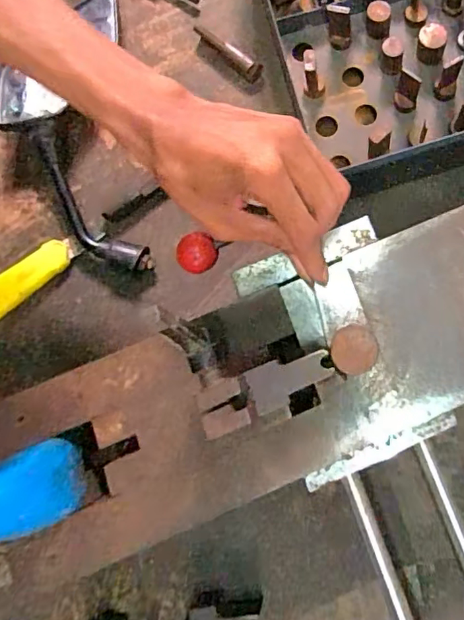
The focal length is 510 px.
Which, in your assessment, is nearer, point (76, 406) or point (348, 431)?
point (348, 431)

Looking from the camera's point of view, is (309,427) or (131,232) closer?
(309,427)

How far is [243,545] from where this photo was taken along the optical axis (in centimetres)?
47.1

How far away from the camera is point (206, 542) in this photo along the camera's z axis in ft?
1.56

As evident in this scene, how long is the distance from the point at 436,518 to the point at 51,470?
0.911ft

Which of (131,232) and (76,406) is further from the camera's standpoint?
(131,232)

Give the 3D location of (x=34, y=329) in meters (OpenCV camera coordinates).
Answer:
(-0.164, 0.003, 0.509)

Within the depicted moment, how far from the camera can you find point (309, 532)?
45.9 cm

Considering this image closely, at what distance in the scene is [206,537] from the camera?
0.48 meters

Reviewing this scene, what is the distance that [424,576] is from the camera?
16.90 inches

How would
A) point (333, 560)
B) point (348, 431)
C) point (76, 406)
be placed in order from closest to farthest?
point (348, 431)
point (76, 406)
point (333, 560)

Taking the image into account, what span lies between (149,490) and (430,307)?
20.0cm

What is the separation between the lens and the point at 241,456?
0.34 m

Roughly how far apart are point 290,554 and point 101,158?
379 millimetres

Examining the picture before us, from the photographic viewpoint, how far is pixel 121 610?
0.48 meters

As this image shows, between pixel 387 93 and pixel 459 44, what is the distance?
81mm

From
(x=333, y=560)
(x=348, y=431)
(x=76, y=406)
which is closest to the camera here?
(x=348, y=431)

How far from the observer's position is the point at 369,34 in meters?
0.41

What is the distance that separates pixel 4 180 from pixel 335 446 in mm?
397

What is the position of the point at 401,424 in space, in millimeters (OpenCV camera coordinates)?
(106, 63, 322)

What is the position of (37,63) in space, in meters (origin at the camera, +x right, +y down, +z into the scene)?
(-0.109, -0.144, 0.291)

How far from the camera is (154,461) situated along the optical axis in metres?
0.35

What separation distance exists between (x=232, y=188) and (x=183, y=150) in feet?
0.12
